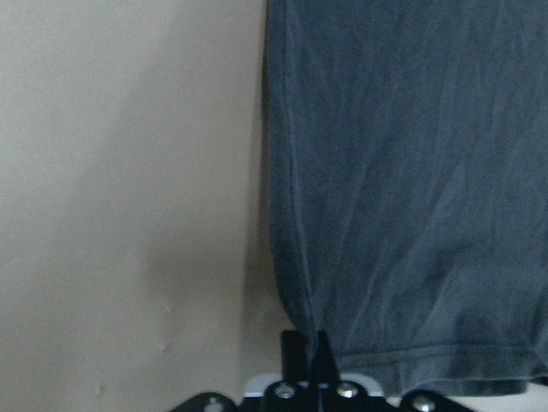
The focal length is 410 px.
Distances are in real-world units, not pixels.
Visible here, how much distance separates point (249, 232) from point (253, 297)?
28 mm

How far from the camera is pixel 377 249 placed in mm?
187

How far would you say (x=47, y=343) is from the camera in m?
0.142

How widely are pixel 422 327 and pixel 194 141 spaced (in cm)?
13.6

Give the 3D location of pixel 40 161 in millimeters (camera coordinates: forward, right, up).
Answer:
(135, -77, 15)

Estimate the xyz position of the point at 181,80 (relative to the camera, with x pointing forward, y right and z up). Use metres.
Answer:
(0.150, -0.034, 0.046)

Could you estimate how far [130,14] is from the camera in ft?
0.458

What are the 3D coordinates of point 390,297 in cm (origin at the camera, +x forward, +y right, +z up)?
(18.9, 5.4, -4.2)

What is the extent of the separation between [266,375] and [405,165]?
11.5 centimetres

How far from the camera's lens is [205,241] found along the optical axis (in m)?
0.161

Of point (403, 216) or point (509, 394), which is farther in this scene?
point (509, 394)

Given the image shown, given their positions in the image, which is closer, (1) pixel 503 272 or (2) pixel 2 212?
(2) pixel 2 212

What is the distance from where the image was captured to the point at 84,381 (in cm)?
14.9

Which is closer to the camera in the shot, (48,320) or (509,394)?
(48,320)

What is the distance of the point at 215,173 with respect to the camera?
0.522 feet

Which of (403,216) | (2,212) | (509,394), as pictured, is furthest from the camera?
(509,394)

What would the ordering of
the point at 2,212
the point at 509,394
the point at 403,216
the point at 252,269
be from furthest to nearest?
the point at 509,394 → the point at 403,216 → the point at 252,269 → the point at 2,212

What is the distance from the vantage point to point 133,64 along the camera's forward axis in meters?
0.143

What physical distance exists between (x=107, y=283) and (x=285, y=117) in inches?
3.62

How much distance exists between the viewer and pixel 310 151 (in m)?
0.171

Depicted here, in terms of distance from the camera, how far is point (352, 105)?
17.9 centimetres

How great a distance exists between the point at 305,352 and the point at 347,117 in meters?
0.100

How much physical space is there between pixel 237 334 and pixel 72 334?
0.205 ft
